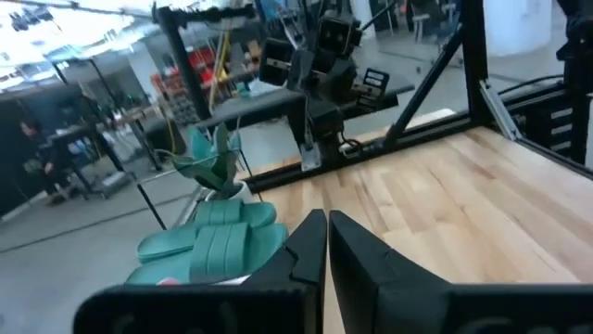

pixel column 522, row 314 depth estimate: 36 millimeters
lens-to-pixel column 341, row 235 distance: 84 millimeters
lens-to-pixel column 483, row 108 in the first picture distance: 687 millimeters
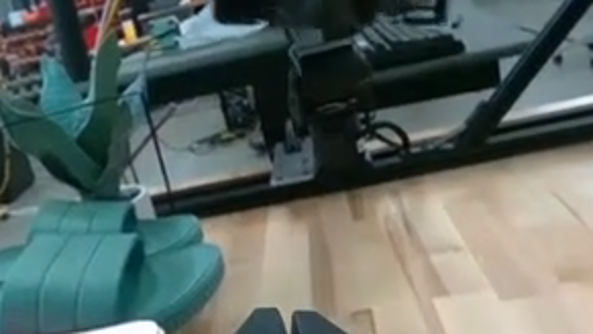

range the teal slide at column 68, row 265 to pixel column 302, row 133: 397 millimeters
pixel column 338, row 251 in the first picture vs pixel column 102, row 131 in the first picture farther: Pixel column 102, row 131 in the first picture
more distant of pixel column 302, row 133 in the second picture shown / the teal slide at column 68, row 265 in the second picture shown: Pixel column 302, row 133 in the second picture shown
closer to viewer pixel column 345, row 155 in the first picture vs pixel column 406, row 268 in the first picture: Pixel column 406, row 268 in the first picture
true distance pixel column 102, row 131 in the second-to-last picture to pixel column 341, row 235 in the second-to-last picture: 4529 millimeters
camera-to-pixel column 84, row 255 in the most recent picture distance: 446 millimeters
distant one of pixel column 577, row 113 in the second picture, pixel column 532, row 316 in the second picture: Pixel column 577, row 113 in the second picture
